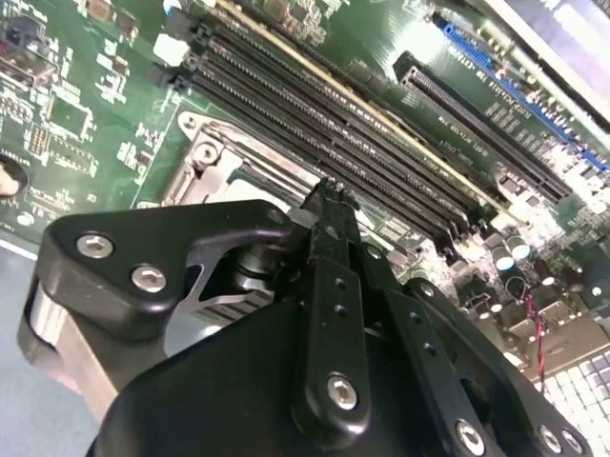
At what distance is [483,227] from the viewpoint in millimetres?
165

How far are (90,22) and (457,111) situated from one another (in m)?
0.140

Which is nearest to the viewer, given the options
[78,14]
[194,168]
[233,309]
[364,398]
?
[364,398]

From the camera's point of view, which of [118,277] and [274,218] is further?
[274,218]

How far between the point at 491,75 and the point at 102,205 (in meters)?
0.185

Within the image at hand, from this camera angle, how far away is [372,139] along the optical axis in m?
0.155

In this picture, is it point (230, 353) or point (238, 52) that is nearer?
point (230, 353)

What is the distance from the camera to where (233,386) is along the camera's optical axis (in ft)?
0.203

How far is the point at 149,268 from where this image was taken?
7.2 centimetres

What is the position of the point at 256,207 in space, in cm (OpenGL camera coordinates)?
(-1.3, 0.6, -10.9)

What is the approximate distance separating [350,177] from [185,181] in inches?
2.88

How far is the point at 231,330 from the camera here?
72 mm

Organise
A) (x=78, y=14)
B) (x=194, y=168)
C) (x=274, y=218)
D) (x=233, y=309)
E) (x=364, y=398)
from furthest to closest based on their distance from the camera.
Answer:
(x=233, y=309) > (x=194, y=168) > (x=78, y=14) > (x=274, y=218) > (x=364, y=398)

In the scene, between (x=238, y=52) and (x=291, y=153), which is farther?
(x=291, y=153)

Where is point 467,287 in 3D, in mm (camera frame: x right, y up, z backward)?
(89, -33, -205)

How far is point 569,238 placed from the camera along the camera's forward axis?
0.182m

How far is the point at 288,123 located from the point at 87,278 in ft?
0.354

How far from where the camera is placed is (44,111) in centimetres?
16.1

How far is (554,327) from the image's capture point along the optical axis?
19.8 centimetres

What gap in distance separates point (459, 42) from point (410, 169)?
2.05 inches

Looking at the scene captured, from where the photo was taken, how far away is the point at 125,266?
6.9 centimetres

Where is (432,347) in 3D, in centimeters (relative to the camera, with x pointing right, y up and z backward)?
(2.9, -2.7, -8.3)
